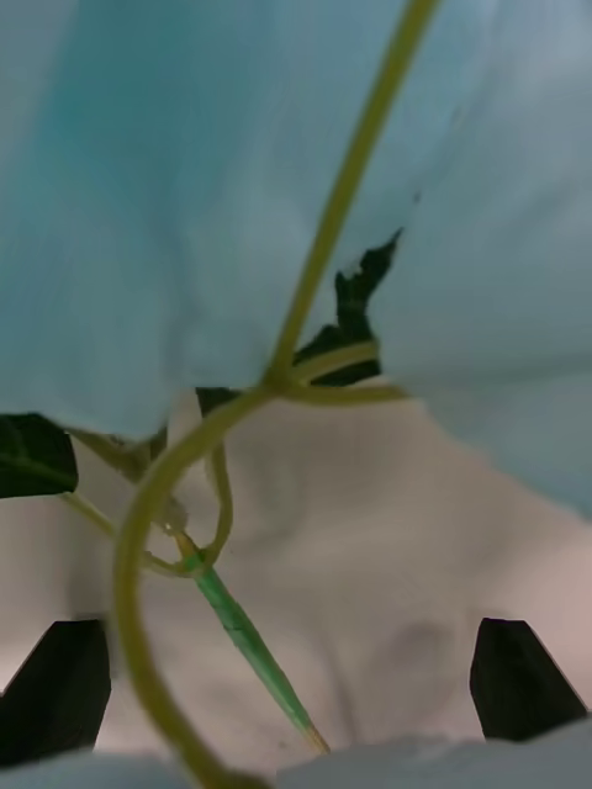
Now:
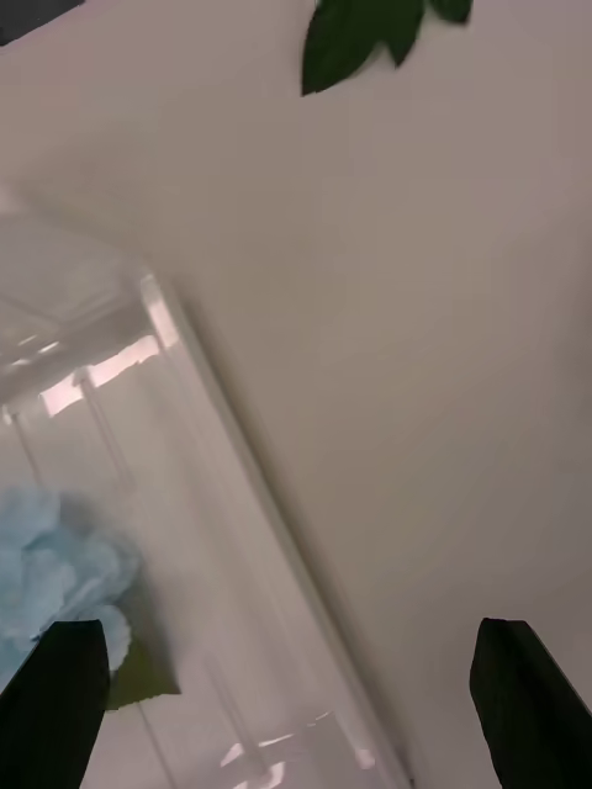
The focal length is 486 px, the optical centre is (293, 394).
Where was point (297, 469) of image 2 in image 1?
out of view
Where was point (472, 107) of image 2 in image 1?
out of view
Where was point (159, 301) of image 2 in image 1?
out of view
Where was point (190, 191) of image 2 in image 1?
out of view
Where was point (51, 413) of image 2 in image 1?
out of view
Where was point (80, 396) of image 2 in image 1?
out of view
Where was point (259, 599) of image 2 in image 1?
out of view
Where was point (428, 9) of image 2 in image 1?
out of view
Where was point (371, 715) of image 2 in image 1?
out of view
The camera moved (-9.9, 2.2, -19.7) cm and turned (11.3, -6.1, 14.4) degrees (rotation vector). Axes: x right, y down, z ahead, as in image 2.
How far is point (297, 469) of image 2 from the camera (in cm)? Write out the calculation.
In image 1: out of view, so can't triangulate
Depth by eye: about 29.7 cm
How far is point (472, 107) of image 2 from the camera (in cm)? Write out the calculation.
In image 1: out of view, so can't triangulate
Depth by eye: about 31.2 cm
